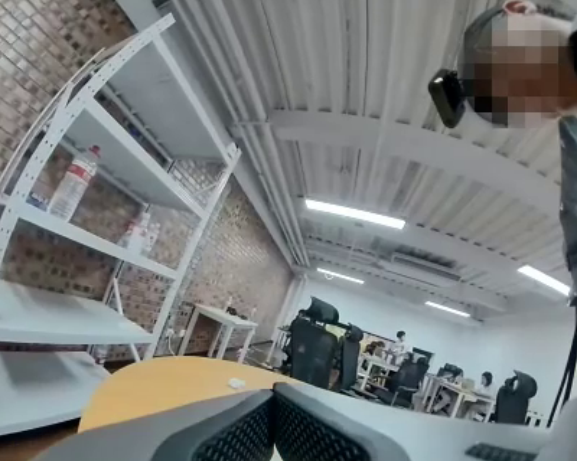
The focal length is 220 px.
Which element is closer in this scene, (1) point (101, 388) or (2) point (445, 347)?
(1) point (101, 388)

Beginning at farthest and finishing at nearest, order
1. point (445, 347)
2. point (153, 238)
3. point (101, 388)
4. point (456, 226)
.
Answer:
point (445, 347)
point (456, 226)
point (153, 238)
point (101, 388)

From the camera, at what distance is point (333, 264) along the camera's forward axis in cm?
472.4

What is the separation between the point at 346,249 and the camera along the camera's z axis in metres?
4.501

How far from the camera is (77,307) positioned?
831 mm

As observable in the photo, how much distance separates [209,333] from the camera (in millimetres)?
2562

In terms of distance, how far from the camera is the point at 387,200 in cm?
287.9

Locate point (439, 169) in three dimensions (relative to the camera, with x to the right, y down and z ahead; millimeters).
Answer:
(1576, -710, 2128)

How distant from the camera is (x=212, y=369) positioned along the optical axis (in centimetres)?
60.1

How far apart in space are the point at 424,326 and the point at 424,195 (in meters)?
3.074

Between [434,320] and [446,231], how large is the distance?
7.648 feet

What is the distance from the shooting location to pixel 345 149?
8.012ft

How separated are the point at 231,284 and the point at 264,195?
140.1 cm

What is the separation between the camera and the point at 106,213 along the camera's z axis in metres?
1.190

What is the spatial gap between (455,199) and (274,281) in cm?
356.0

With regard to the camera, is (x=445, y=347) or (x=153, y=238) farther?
(x=445, y=347)

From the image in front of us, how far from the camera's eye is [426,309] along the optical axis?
4.083 m

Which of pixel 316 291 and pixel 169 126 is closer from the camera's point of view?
pixel 169 126

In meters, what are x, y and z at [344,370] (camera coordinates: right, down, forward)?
(0.503, 1.177, 1.583)

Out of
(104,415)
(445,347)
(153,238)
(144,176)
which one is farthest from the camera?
(445,347)

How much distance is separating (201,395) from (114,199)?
4.634 feet

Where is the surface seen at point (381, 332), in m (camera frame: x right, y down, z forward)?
(2.003, 2.044, 4.057)

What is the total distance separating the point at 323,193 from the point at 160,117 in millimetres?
2489
